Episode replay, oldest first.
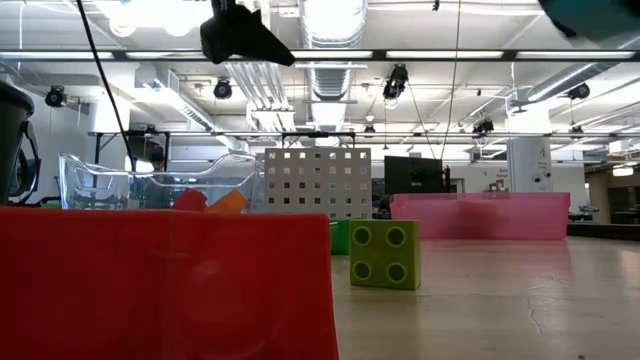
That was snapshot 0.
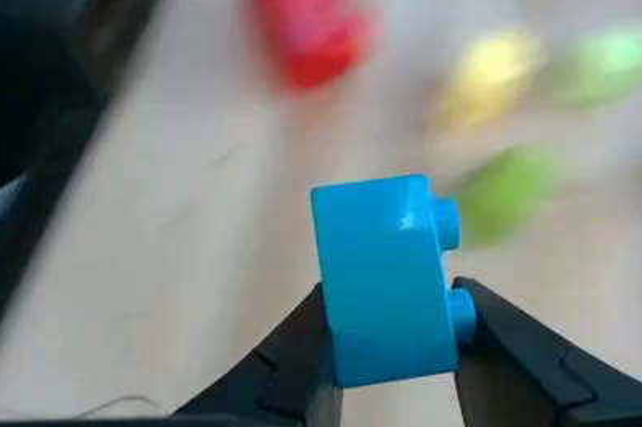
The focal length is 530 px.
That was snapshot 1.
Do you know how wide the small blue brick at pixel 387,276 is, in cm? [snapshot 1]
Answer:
2.0
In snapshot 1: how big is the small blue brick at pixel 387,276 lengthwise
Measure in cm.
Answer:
3.2
